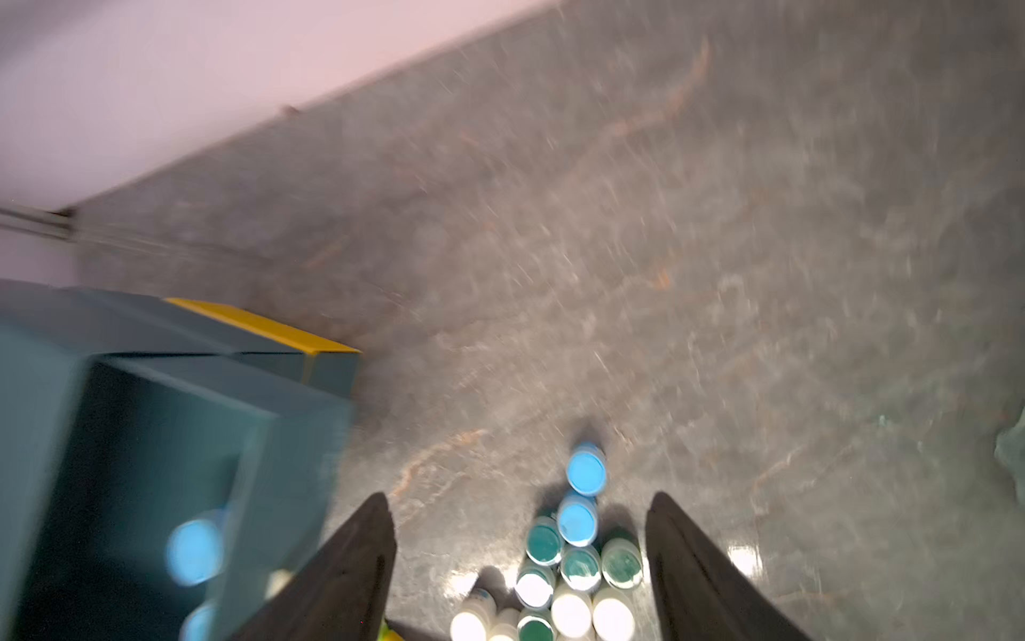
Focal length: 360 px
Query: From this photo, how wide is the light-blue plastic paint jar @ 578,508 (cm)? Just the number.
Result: 3.4
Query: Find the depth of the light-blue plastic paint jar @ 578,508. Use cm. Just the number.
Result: 30.7
